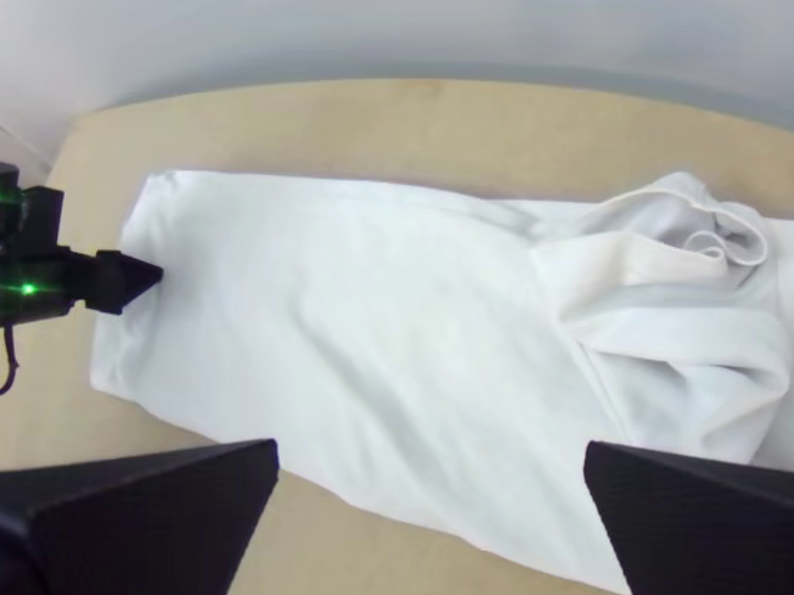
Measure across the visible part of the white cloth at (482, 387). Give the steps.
Real size: about 20.9 cm
Edge pixels: (442, 530), (536, 202)
Size in pixels = sqrt((536 - 442)^2 + (530 - 202)^2) = 341 px
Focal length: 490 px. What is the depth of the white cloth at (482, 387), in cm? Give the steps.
Depth = focal length * real size / size in pixels = 490 * 20.9 / 341 = 30.0 cm
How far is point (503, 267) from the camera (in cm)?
28.8
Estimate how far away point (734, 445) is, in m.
0.22
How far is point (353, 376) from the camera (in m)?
0.31
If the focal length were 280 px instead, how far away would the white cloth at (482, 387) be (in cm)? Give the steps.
Depth = focal length * real size / size in pixels = 280 * 20.9 / 341 = 17.2 cm
